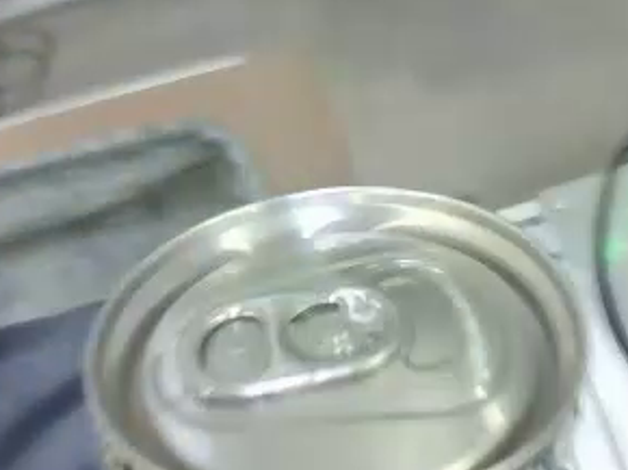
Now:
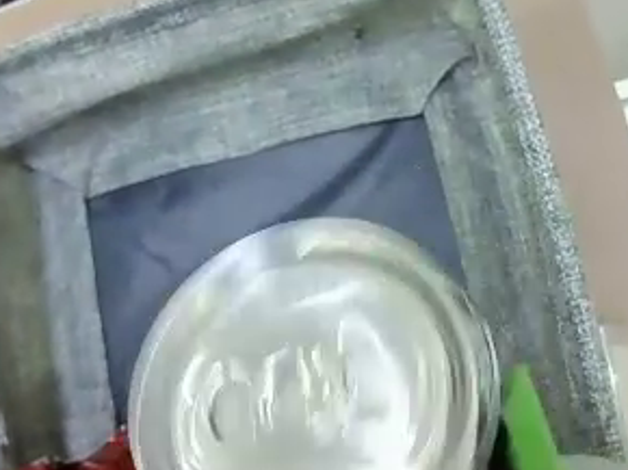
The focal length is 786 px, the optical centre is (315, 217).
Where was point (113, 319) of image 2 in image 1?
out of view
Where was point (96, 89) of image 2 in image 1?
out of view
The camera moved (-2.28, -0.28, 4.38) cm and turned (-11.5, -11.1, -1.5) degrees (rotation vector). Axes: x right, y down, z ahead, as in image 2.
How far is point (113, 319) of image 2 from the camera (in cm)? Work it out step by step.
In image 1: out of view, so can't triangulate
Estimated depth ≈ 33.9 cm
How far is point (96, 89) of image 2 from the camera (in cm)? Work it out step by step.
In image 1: out of view, so can't triangulate
Estimated depth ≈ 31.4 cm
